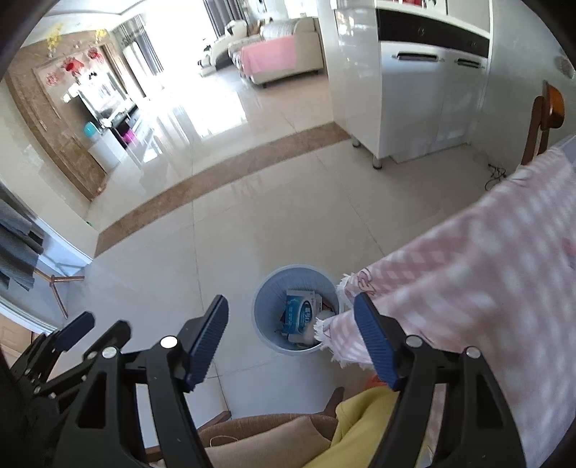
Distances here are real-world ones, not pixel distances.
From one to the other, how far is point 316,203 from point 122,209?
1.559m

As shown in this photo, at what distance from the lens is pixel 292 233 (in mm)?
976

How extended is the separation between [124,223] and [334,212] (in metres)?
1.489

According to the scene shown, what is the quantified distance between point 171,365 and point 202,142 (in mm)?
1936

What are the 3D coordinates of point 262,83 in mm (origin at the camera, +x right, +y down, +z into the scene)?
(-331, -1911, 2181)

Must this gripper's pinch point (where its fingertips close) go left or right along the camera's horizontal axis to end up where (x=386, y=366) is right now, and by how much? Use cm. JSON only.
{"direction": "right", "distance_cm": 3.7}

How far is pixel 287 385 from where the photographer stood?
665 millimetres

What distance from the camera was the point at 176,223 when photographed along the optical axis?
3.834 ft

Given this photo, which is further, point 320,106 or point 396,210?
point 320,106

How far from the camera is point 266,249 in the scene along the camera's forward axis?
37.82 inches

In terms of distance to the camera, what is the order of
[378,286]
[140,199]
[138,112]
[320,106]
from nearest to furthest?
1. [378,286]
2. [140,199]
3. [320,106]
4. [138,112]

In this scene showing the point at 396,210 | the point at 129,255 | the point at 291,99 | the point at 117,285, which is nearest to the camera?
the point at 396,210

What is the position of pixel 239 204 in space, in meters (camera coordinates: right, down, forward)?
(-0.264, -0.191, 1.134)

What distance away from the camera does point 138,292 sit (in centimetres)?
97.1

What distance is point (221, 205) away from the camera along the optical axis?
1162 millimetres

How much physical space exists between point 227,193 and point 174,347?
121.2 centimetres

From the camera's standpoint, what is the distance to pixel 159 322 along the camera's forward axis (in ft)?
2.832

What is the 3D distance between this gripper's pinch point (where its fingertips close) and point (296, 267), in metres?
0.478

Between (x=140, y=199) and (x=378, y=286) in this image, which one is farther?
(x=140, y=199)

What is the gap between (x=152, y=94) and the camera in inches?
137.44

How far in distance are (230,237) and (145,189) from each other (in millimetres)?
1073

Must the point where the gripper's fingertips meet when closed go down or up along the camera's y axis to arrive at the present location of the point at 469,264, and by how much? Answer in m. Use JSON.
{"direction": "up", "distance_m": 0.024}

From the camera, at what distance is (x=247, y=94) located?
2.079 meters

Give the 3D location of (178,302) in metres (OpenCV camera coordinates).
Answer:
(-0.514, 0.284, 0.900)

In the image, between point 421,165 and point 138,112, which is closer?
point 421,165

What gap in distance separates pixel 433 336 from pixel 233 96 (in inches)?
109.70

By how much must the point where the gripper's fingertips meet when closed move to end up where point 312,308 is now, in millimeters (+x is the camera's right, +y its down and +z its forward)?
(71, 180, 558)
